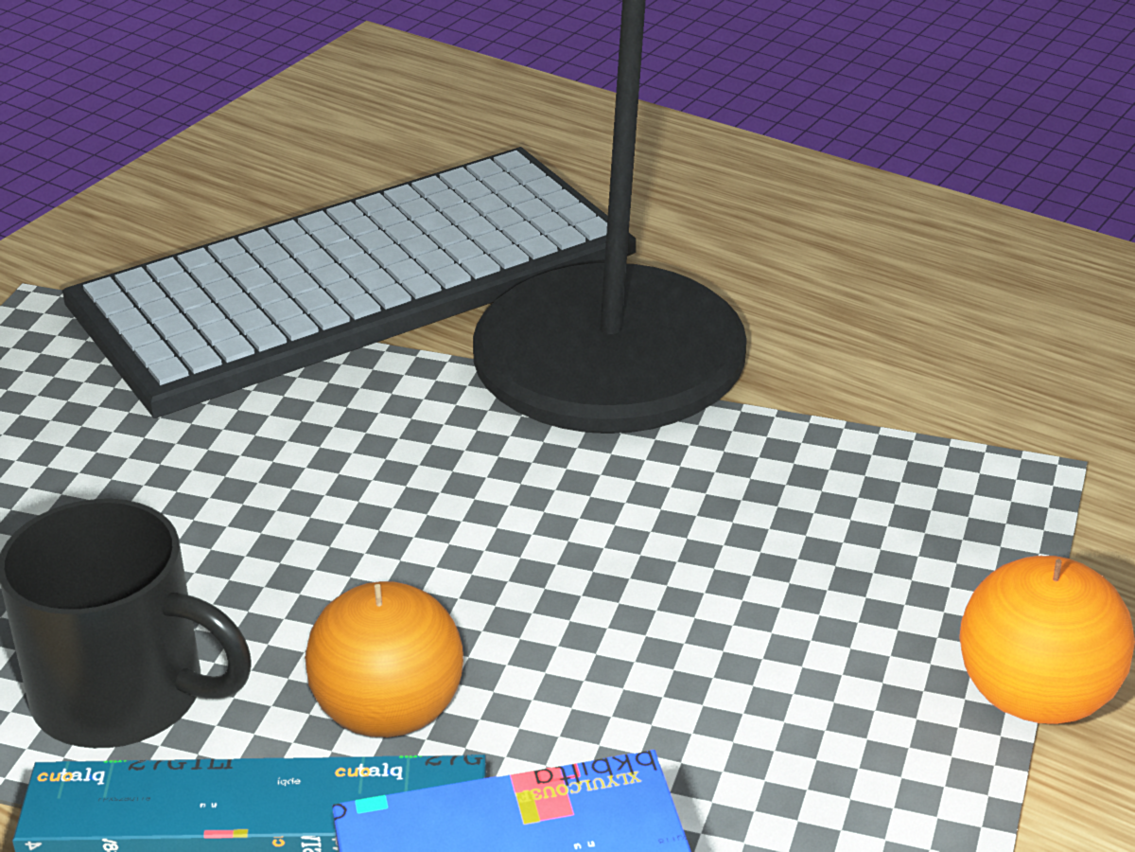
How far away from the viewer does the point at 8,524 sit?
1.022 metres

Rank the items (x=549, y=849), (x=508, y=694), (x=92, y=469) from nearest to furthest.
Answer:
(x=549, y=849) → (x=508, y=694) → (x=92, y=469)

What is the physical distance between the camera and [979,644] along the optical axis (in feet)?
2.873

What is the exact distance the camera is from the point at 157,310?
3.755ft

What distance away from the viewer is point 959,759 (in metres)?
0.882

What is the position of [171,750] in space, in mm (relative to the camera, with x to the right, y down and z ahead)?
(-170, 139, 895)

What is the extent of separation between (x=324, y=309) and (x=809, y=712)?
1.262 ft

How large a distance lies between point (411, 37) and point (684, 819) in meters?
0.757

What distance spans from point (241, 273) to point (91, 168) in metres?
1.736

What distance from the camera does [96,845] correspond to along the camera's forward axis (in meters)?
0.807

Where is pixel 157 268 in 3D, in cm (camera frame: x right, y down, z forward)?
(-23.3, -8.9, 118.0)

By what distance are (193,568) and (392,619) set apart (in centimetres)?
16.3

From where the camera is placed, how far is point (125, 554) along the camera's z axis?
0.927 meters

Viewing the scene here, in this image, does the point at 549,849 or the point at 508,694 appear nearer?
the point at 549,849

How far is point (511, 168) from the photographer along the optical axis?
4.159 feet

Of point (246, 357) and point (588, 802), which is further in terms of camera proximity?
point (246, 357)

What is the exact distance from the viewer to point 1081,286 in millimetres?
1183

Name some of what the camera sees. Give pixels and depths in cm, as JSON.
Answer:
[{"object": "mug", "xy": [119, 645], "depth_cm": 86.6}]
